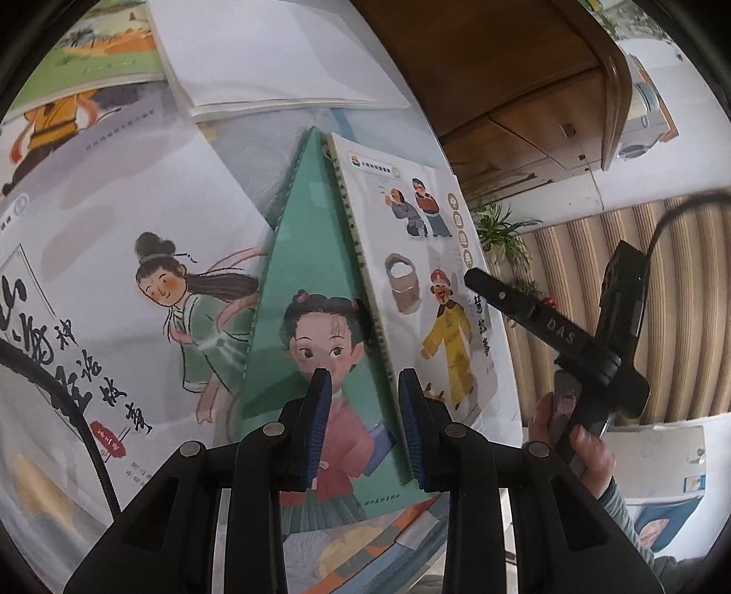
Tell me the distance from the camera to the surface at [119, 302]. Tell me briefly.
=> 8.5 centimeters, roughly.
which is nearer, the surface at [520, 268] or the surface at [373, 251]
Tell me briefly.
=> The surface at [373, 251] is in front.
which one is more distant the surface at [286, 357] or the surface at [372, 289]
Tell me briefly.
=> The surface at [372, 289] is the more distant one.
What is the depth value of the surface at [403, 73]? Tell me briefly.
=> It's 26.5 centimeters away.
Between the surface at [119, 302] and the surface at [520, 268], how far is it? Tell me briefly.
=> Somewhere around 170.5 centimeters.
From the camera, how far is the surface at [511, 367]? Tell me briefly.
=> The surface at [511, 367] sits about 31.2 centimeters away.
